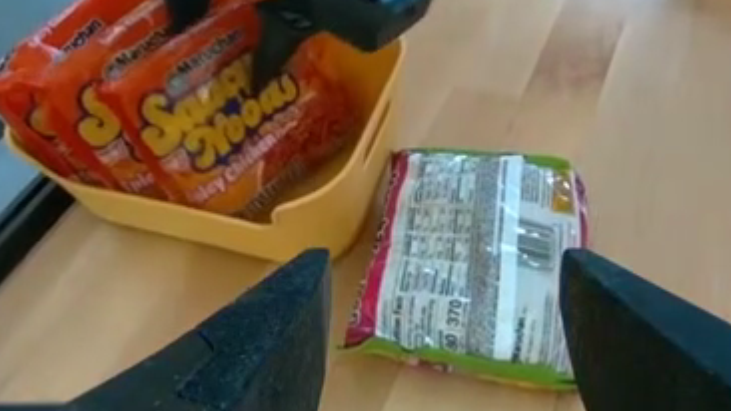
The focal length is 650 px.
Q: Compute the norm of the vector from the spot at x=328, y=4 to the spot at x=478, y=278. Measure in inches. Answer in JSON.
A: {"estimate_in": 5.8}
Q: Distance from the spot at x=144, y=10 to the spot at x=68, y=384 in inches? Answer in JSON.
A: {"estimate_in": 7.7}
Q: depth check: the spot at x=328, y=4 beyond the spot at x=68, y=384? Answer in JSON.
A: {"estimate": false}
